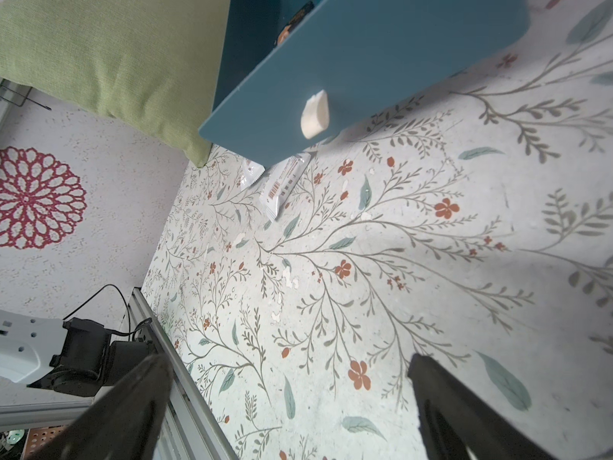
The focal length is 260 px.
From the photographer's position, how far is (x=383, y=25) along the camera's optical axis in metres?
0.113

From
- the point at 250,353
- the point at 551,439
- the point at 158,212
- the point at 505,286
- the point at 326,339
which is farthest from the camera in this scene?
the point at 158,212

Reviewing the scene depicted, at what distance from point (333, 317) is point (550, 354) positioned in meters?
0.128

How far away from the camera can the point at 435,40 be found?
4.66 inches

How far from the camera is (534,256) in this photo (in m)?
0.143

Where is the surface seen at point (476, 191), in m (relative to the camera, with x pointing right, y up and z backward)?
(0.108, 0.023, -0.172)

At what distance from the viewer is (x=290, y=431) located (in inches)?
8.33

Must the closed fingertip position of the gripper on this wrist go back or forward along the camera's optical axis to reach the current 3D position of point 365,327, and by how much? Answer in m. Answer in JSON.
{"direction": "forward", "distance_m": 0.099}

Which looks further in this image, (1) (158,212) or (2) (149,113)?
(1) (158,212)

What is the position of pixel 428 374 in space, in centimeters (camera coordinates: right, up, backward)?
(4.1, -4.6, -9.2)

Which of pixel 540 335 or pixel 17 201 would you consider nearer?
pixel 540 335

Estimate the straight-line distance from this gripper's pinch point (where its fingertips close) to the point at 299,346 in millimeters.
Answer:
144

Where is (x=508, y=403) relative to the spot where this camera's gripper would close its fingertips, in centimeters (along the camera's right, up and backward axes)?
(10.4, -3.0, -3.8)

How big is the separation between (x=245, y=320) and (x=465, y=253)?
0.760 feet

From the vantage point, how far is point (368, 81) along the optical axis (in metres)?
0.141

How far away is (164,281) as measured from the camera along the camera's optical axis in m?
0.527

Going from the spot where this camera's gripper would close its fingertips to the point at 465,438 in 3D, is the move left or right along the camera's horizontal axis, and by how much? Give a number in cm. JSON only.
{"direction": "right", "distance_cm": 5.0}

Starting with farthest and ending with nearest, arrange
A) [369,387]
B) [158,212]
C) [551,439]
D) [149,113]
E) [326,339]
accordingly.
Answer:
[158,212], [149,113], [326,339], [369,387], [551,439]

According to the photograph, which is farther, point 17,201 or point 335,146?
point 17,201

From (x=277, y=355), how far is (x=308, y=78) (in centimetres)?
21.9

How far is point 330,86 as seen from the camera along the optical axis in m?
0.144

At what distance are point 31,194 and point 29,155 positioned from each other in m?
0.080

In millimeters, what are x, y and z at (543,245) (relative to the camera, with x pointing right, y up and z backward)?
(122, -7, -142)

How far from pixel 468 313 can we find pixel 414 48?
0.135m

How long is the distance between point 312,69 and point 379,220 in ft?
0.399

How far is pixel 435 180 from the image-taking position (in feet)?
0.633

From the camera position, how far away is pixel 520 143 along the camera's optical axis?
16.3 cm
